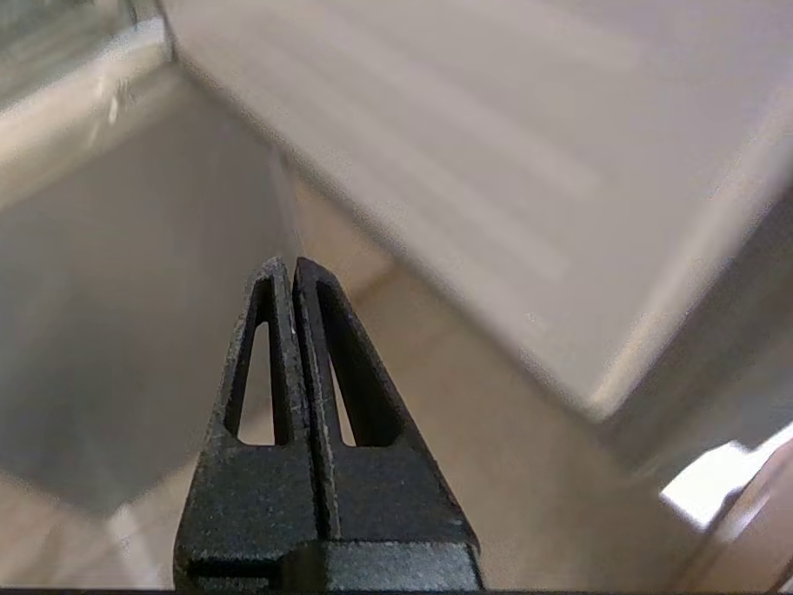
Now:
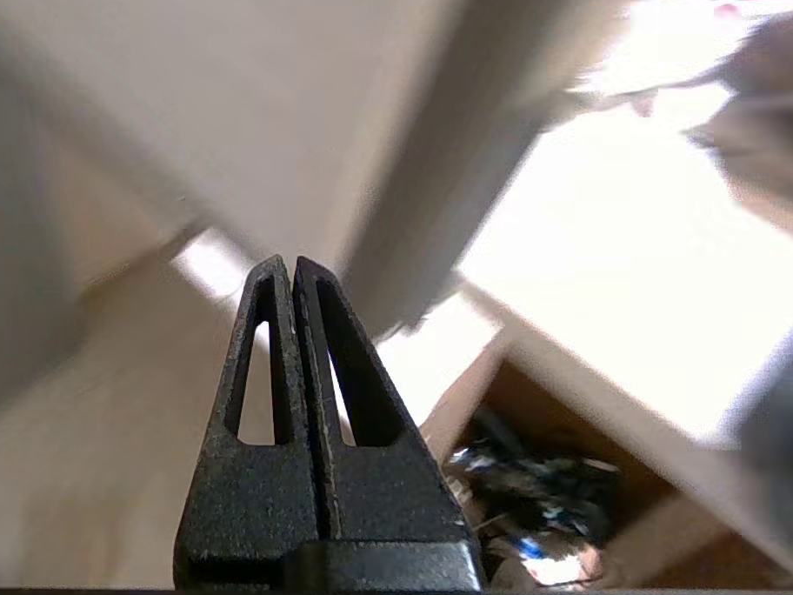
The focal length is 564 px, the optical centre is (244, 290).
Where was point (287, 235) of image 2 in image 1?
[550, 333]
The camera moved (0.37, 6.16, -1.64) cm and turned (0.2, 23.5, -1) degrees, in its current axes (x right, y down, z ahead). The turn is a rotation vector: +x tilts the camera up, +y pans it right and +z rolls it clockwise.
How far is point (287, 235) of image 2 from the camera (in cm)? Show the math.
Match in image 1: (550, 333)
Lens distortion: small
Corrected for the turn = (550, 333) rotated by (-0.2, -23.5, 1) degrees = (293, 333)
Parallax in y = 333 − 235 = 98 px
Pixels from centre = 333 − 290 = 43 px
Depth = (focal length × move down − pixels from centre × move ahead) ÷ parallax = (564 × 6.16 − 43 × (-1.64)) ÷ 98 = (3474.24 − (-70.52)) ÷ 98 = 3544.76 ÷ 98 = 36.2 cm
